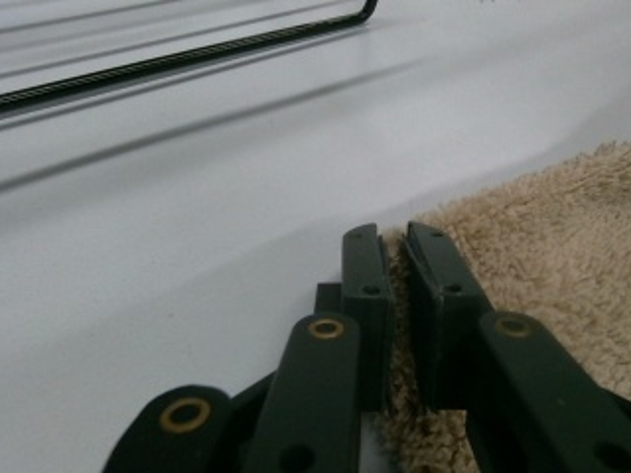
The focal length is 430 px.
Which has the larger distance to the camera, the spot at pixel (383, 410) or the spot at pixel (430, 215)? Return JSON. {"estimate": "spot at pixel (430, 215)"}
Length of the straight line joining the spot at pixel (417, 168) and the spot at pixel (430, 215) (cm)? Return JSON. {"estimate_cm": 3.8}
Find the distance between the spot at pixel (16, 387) and the camera. I need it in cm. Return JSON. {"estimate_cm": 9.3}
Please report the distance between the lens and the spot at pixel (243, 265). I need it in cm. Return JSON. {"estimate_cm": 11.2}
Need depth of the spot at pixel (255, 405) from the camera. I need it in cm. Return JSON. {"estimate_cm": 6.4}
Taking 8 cm as the threshold, is the spot at pixel (417, 168) beyond it from the camera? Return JSON. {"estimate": true}
Estimate the real-world distance between the spot at pixel (460, 107) and the spot at pixel (383, 410). I need it in cm. Return JSON. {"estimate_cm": 11.4}
Under 30 cm from the camera, the spot at pixel (460, 107)? Return JSON. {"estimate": true}
